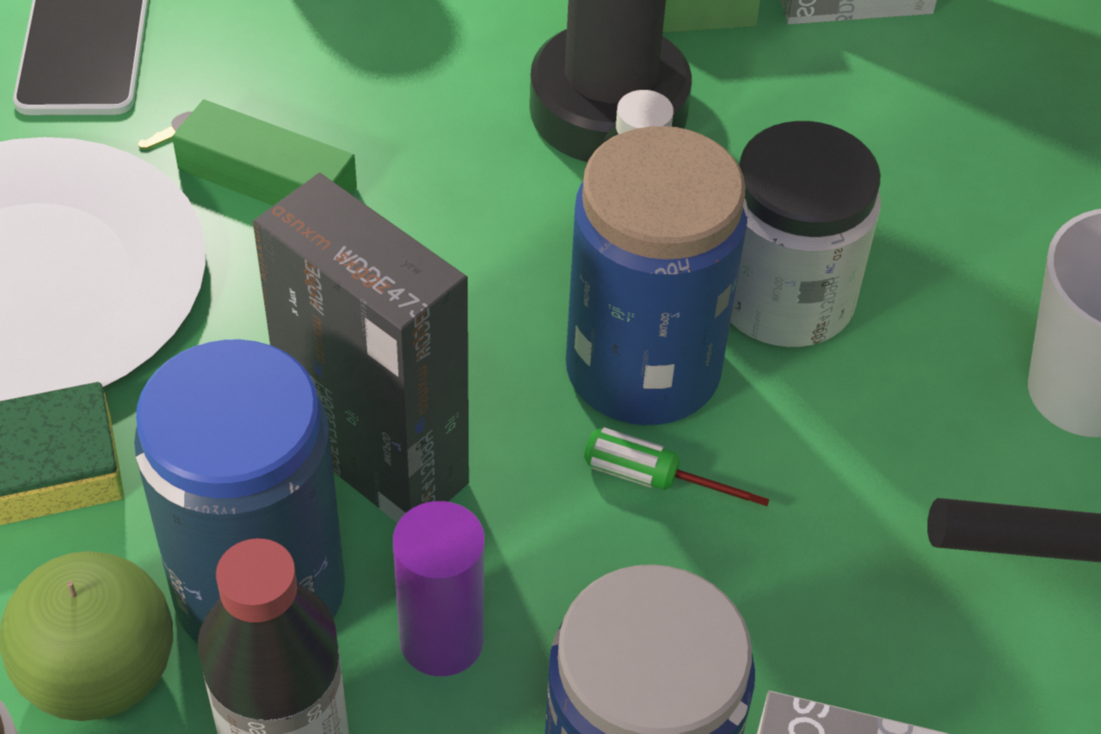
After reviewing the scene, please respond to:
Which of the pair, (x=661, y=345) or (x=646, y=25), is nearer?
(x=661, y=345)

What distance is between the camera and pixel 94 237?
1036mm

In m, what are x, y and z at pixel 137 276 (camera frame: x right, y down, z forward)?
(-0.228, -0.050, 1.017)

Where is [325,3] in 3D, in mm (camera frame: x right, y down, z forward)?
(-143, -231, 1169)

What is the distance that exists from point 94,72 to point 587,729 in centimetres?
55.4

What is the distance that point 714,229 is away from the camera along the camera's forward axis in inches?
33.96

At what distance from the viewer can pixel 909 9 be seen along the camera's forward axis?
1.174 m

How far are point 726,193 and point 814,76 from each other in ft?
0.965

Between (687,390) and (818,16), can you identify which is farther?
(818,16)

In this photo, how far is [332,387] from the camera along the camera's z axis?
88.3 centimetres

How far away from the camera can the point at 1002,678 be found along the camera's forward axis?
885mm

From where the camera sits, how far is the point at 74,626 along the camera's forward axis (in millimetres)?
808

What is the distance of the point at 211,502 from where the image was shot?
2.534 ft

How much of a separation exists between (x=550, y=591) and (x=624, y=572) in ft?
0.359

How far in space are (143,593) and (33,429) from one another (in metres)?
0.138

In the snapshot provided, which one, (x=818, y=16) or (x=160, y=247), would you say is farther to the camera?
(x=818, y=16)

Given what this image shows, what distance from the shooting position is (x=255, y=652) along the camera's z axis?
72.3 cm
